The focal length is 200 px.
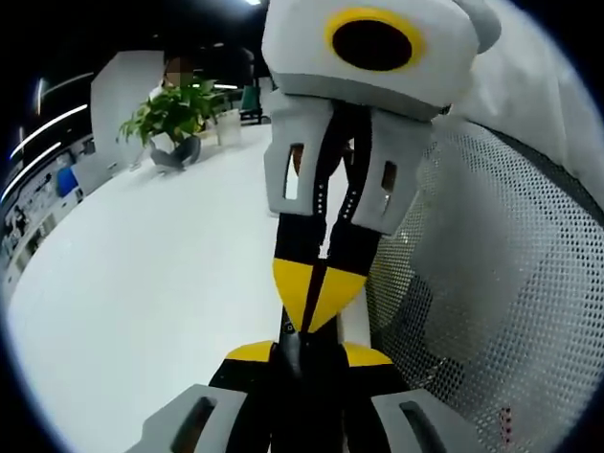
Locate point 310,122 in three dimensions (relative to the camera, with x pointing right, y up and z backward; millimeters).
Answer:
(4, 52, -91)

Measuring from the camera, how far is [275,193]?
106mm

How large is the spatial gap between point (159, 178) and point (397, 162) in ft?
2.029

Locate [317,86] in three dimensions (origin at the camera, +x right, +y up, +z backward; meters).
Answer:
(0.006, 0.064, -0.076)

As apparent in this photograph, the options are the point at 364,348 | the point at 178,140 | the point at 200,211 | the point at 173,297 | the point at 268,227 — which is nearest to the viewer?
the point at 364,348

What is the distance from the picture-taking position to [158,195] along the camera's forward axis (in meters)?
0.365

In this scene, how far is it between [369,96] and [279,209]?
72 mm

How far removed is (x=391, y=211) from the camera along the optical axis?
0.316 feet

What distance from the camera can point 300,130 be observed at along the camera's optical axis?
0.308ft

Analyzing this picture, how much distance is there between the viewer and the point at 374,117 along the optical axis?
85 millimetres

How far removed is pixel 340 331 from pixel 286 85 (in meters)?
0.160

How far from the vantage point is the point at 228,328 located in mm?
136

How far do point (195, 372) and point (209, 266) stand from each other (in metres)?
0.111

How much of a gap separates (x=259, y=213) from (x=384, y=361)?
0.784 feet

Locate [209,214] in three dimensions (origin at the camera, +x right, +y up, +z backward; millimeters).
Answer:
(-140, 20, -283)

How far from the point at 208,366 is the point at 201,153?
744mm

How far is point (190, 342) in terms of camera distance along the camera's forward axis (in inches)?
4.83

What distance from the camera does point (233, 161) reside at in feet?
1.707

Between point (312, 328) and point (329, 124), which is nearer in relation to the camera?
point (329, 124)

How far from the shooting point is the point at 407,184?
9.0 centimetres

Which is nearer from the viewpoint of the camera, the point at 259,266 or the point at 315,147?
the point at 315,147

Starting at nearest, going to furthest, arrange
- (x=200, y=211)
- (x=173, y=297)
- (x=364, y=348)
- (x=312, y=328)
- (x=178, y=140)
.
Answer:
(x=364, y=348) → (x=312, y=328) → (x=173, y=297) → (x=200, y=211) → (x=178, y=140)

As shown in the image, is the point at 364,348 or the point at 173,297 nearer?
the point at 364,348
